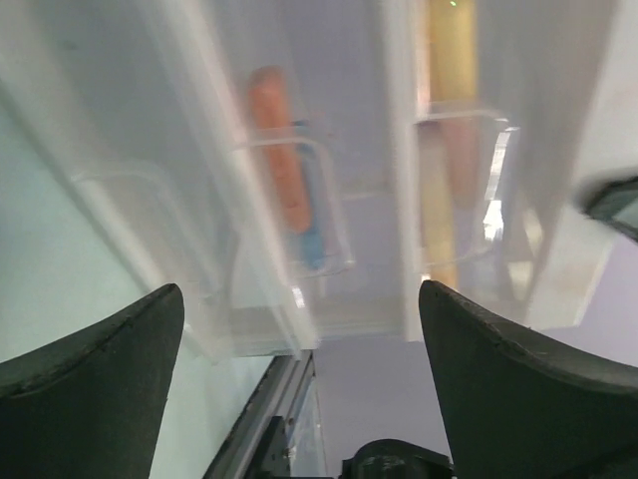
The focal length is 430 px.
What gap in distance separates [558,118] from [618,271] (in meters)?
0.51

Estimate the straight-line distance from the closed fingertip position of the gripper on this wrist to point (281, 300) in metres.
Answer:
0.07

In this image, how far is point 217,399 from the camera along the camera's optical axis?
0.999 feet

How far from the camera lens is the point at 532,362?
0.08 m

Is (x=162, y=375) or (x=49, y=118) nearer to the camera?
(x=162, y=375)

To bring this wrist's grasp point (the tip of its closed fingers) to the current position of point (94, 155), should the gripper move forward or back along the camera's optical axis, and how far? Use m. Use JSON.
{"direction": "forward", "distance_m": 0.037}

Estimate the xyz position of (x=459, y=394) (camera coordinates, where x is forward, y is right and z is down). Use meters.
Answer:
(0.113, 0.037, 0.041)

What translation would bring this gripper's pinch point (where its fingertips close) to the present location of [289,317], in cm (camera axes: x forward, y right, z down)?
(7.8, -0.9, 2.3)

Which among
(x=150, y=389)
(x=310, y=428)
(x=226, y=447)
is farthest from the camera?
(x=310, y=428)

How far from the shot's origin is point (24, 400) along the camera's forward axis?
63 mm

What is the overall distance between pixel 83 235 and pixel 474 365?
0.16 metres

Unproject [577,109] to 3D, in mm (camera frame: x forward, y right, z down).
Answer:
(159, 95, -48)

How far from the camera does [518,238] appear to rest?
21.4cm

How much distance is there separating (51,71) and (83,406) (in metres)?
0.15

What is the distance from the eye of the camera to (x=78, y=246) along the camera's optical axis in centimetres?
17.9

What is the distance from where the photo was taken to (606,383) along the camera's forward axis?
6.3 centimetres

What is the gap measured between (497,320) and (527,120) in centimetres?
10.9

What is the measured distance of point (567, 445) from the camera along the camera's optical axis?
67mm

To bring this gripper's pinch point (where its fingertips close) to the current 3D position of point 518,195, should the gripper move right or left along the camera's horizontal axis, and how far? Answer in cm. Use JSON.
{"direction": "right", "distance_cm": 10.0}

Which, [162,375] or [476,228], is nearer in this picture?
[162,375]

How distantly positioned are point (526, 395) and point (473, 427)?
0.096 feet

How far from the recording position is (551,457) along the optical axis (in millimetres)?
72

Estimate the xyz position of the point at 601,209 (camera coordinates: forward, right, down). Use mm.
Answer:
(175, 113, -12)

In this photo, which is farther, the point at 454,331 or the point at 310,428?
the point at 310,428

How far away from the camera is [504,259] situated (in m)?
0.23

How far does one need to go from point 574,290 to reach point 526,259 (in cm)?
2.8

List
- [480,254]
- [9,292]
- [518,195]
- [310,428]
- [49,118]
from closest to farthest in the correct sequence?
[9,292]
[49,118]
[518,195]
[480,254]
[310,428]
